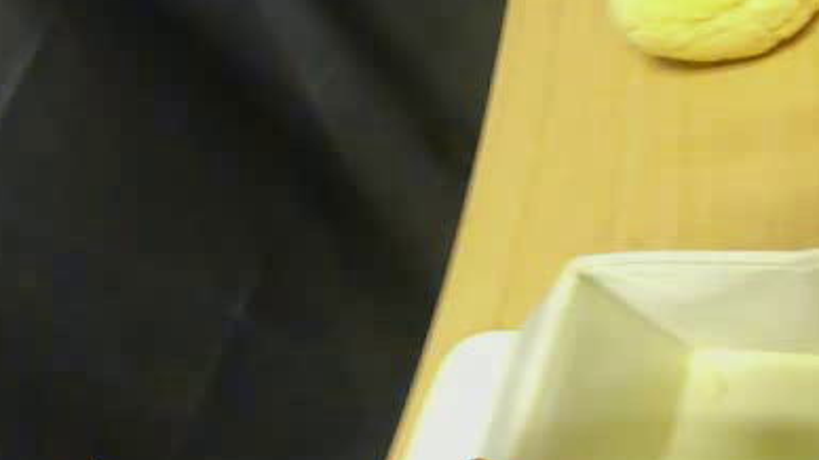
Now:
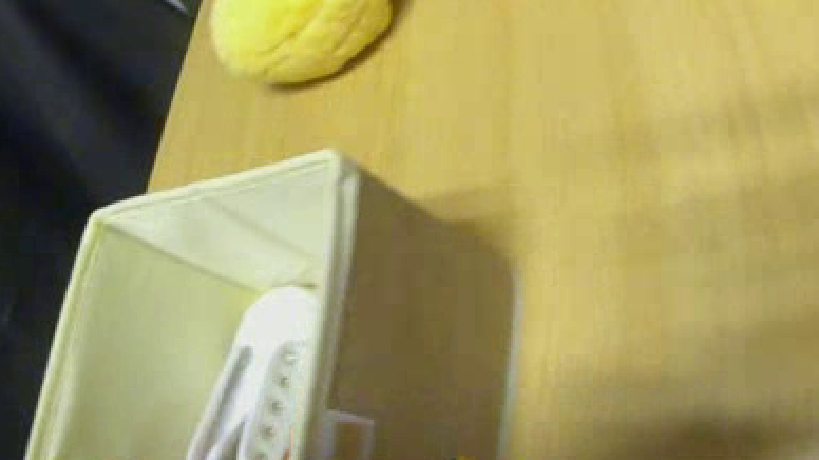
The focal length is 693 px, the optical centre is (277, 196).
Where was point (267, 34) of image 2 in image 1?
out of view
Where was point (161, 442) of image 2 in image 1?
out of view
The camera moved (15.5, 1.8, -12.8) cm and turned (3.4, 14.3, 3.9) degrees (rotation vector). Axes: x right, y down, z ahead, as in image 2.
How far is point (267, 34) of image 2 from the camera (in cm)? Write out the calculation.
In image 1: out of view, so can't triangulate
Depth ≈ 51.2 cm
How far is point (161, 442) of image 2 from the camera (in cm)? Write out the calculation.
In image 1: out of view, so can't triangulate
Depth ≈ 39.0 cm
